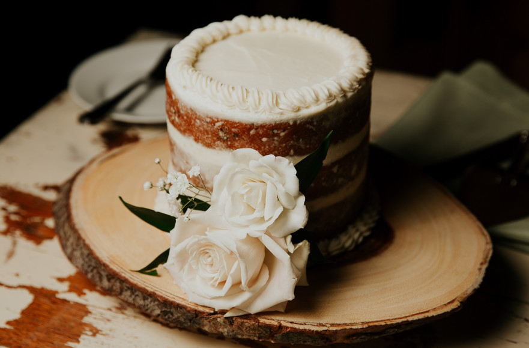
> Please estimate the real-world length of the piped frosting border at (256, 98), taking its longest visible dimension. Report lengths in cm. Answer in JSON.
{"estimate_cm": 14}
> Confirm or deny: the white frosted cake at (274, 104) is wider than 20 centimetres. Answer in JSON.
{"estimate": false}
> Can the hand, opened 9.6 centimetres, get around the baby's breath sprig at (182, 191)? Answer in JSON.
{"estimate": true}
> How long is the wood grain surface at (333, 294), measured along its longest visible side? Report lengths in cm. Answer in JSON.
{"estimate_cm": 31}
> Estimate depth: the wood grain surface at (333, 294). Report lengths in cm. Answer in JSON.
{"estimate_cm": 57}
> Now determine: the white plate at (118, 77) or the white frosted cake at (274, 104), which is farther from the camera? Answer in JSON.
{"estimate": "white plate"}
